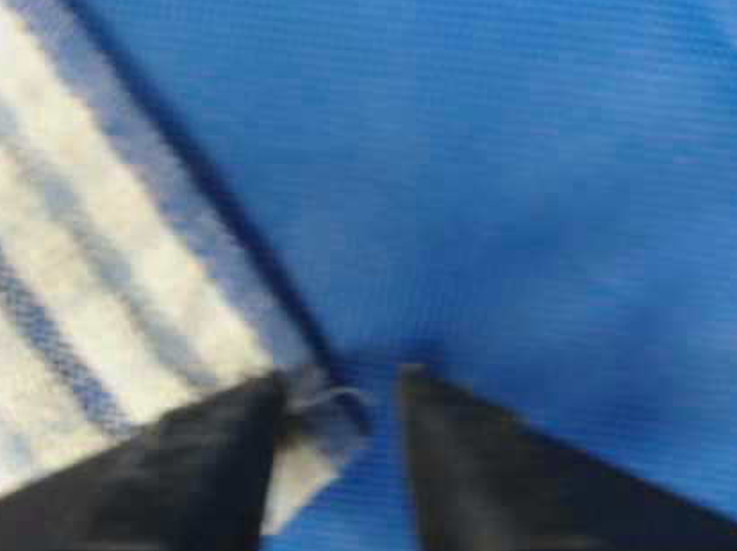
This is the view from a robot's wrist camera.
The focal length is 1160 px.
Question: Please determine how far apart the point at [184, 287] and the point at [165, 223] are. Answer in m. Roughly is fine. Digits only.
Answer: 0.01

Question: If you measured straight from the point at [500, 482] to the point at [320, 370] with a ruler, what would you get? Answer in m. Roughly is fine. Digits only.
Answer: 0.06

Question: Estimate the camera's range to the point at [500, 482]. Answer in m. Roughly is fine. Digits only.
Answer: 0.10

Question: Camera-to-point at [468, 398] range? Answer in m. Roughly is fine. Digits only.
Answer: 0.14

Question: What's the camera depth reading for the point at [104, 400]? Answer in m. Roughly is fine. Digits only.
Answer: 0.16

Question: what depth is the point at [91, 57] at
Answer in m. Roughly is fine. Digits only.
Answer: 0.15

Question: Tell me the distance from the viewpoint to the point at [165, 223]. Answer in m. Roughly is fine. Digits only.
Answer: 0.16

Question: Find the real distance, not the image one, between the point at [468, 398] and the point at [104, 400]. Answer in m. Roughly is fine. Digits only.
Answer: 0.05

